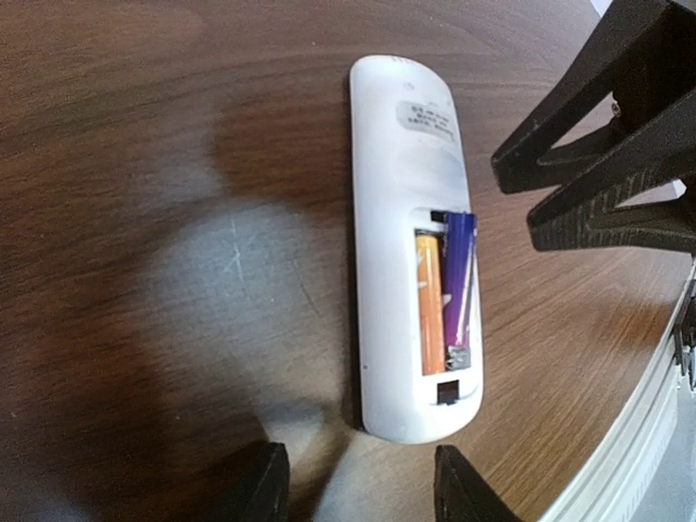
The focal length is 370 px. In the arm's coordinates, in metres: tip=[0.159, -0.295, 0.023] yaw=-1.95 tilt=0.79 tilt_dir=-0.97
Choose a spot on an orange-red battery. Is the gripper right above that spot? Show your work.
Orange-red battery: at (426, 244)
Spot straight below the gripper: (333, 447)
Gap right in the image ≈ 0.021 m
Gap up in the image ≈ 0.064 m
Image right, in the arm's axes = (cos(yaw), sin(yaw)) = (cos(-1.95), sin(-1.95)) = (-0.370, -0.929)
Image up, in the arm's axes = (-sin(yaw), cos(yaw)) = (0.929, -0.370)
Move = gap right × image right + gap up × image up = 0.021 × (-0.370, -0.929) + 0.064 × (0.929, -0.370) = (0.052, -0.043) m
Target = tip + move = (0.159, -0.295) + (0.052, -0.043) = (0.211, -0.338) m
Distance to move = √(0.052² + (-0.043)²) = 0.067 m
Lined up (within 0.02 m)? 0.067 ≥ 0.02, so no
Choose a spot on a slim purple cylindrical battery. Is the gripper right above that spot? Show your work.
Slim purple cylindrical battery: at (460, 236)
Spot straight below the gripper: (333, 447)
Gap right in the image ≈ 0.032 m
Gap up in the image ≈ 0.068 m
Image right, in the arm's axes = (cos(yaw), sin(yaw)) = (cos(-1.95), sin(-1.95)) = (-0.370, -0.929)
Image up, in the arm's axes = (-sin(yaw), cos(yaw)) = (0.929, -0.370)
Move = gap right × image right + gap up × image up = 0.032 × (-0.370, -0.929) + 0.068 × (0.929, -0.370) = (0.051, -0.055) m
Target = tip + move = (0.159, -0.295) + (0.051, -0.055) = (0.210, -0.350) m
Distance to move = √(0.051² + (-0.055)²) = 0.075 m
Lined up (within 0.02 m)? 0.075 ≥ 0.02, so no
